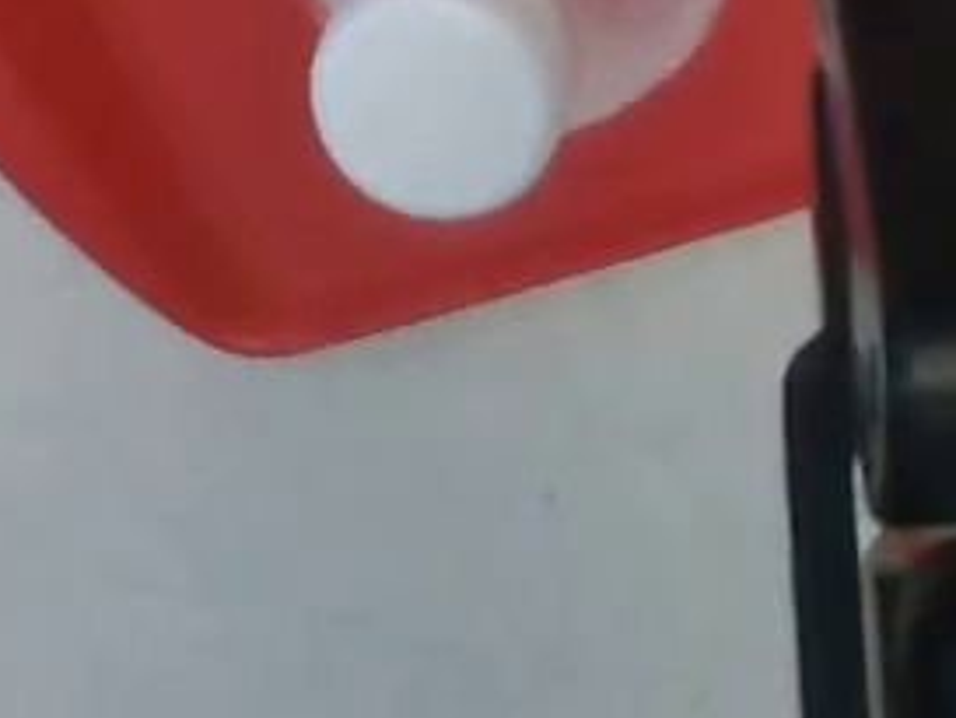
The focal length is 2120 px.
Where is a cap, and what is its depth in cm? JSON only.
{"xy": [432, 99], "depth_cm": 26.0}
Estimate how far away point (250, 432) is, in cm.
57.1
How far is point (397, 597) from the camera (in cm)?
60.1
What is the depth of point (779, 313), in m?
0.54
